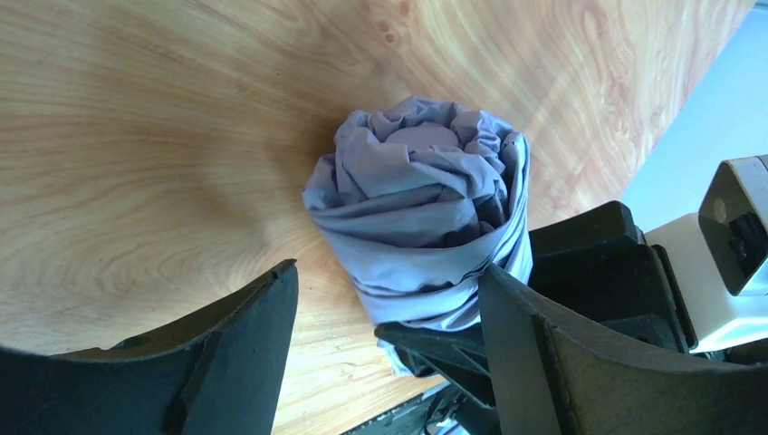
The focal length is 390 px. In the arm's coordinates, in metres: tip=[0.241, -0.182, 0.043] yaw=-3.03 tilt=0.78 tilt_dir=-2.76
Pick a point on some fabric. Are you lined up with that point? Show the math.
Fabric: at (417, 190)
Going straight down, the gripper lands at: (325, 218)
Gap right in the image ≈ 0.005 m
Gap up in the image ≈ 0.038 m
Image right, in the arm's axes = (cos(yaw), sin(yaw)) = (cos(-3.03), sin(-3.03)) = (-0.994, -0.111)
Image up, in the arm's axes = (-sin(yaw), cos(yaw)) = (0.111, -0.994)
Move = gap right * image right + gap up * image up = 0.005 * (-0.994, -0.111) + 0.038 * (0.111, -0.994) = (-0.001, -0.038) m
Target = tip + move = (0.241, -0.182) + (-0.001, -0.038) = (0.240, -0.220) m
Distance to move = sqrt((-0.001)^2 + (-0.038)^2) = 0.038 m
Lined up (within 0.02 m)? 0.038 >= 0.02, so no
